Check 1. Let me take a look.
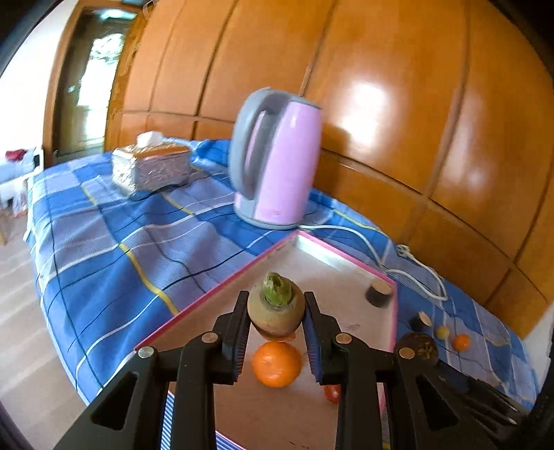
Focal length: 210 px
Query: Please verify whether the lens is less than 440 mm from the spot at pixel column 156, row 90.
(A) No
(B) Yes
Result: A
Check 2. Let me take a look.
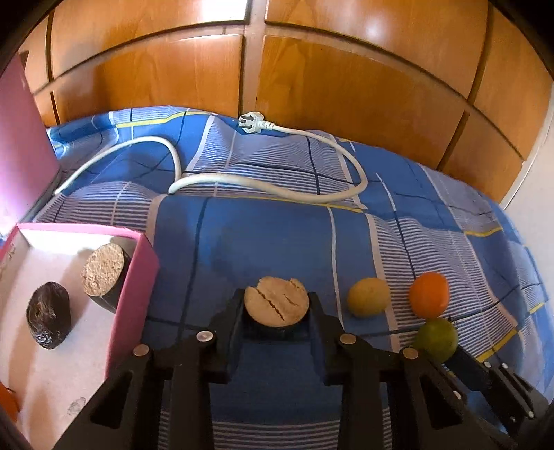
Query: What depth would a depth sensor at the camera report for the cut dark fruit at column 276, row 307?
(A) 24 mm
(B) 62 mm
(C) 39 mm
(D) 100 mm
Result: D
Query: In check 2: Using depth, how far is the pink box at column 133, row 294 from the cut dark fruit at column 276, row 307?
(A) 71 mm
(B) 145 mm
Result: A
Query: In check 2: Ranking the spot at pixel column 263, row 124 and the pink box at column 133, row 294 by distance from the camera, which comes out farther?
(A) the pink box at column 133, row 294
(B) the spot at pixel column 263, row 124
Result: B
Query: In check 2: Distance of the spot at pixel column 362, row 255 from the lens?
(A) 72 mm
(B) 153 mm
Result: B
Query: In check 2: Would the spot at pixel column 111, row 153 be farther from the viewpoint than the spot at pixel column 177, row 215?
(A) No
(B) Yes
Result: B
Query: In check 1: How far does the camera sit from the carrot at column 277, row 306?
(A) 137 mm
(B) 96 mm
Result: B
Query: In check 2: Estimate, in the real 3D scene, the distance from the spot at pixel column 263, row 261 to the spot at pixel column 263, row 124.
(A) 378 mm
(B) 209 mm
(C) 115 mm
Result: B
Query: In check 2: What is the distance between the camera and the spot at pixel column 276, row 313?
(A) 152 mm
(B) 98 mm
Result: B
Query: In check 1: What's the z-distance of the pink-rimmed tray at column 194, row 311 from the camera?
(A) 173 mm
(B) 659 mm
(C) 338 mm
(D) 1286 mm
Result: A
